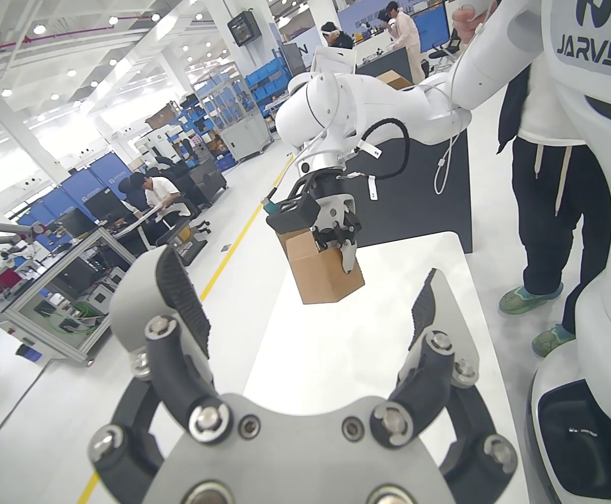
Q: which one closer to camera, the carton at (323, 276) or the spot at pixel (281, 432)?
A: spot at pixel (281, 432)
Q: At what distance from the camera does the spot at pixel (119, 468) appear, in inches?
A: 2.4
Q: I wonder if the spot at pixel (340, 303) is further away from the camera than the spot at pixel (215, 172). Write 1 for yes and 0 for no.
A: 0
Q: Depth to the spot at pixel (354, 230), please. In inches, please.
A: 14.5
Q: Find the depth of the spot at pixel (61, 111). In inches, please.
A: 223.5
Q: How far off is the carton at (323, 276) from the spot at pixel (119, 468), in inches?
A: 13.1
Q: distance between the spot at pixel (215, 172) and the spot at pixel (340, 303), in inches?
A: 190.5
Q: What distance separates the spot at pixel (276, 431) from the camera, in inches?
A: 2.4
